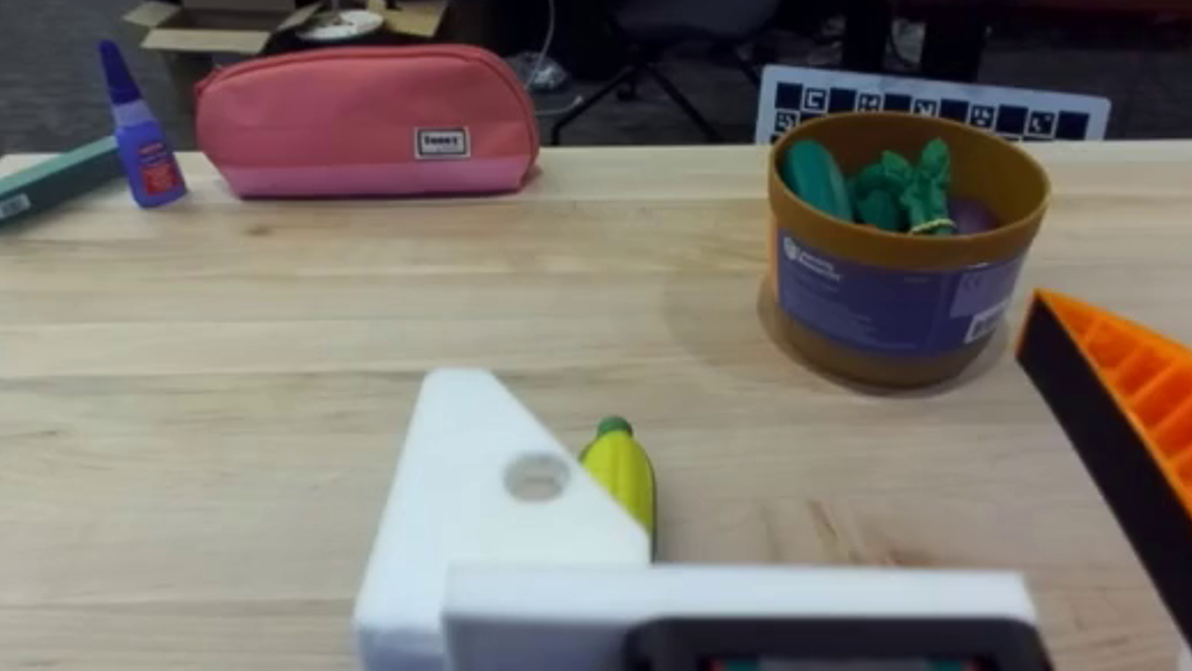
The brown bucket appears at a camera distance of 0.375 metres.
End to end, the pink pouch spans about 0.242 metres.
Measured across, the pink pouch comes to 0.109 metres.
